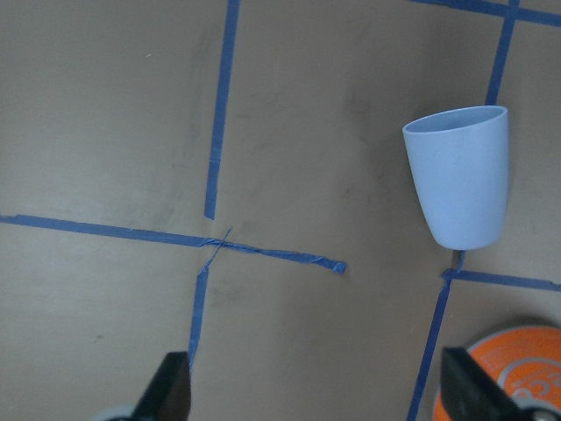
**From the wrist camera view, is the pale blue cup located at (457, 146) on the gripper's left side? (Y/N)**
N

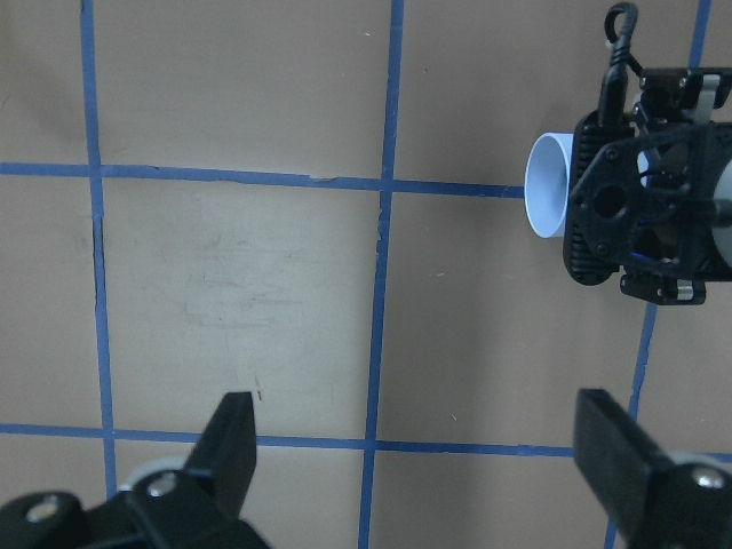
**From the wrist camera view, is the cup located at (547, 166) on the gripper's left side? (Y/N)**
N

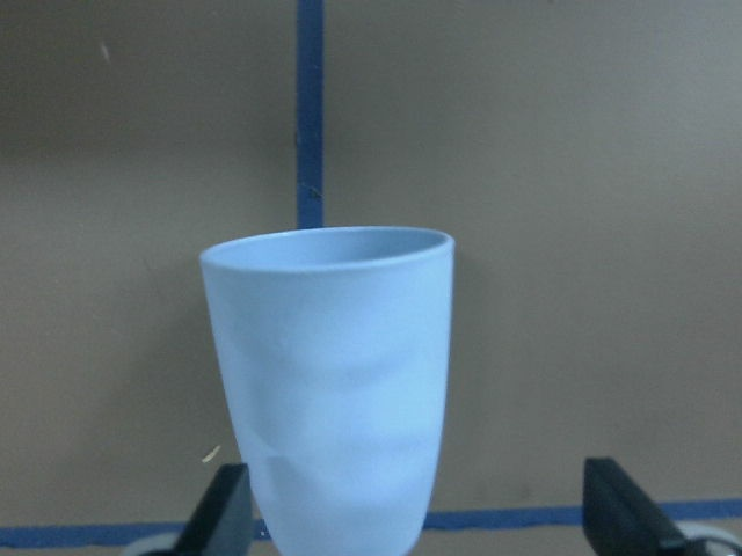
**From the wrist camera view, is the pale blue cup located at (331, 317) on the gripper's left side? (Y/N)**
Y

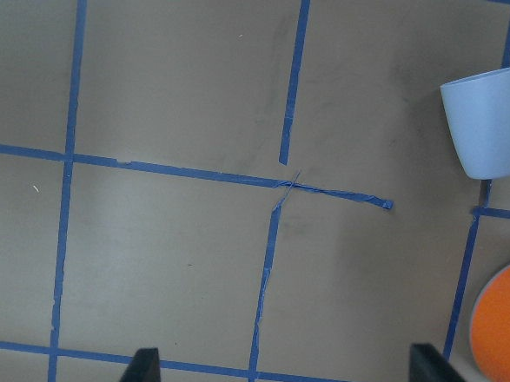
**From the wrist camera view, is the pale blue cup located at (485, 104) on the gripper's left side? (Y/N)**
N

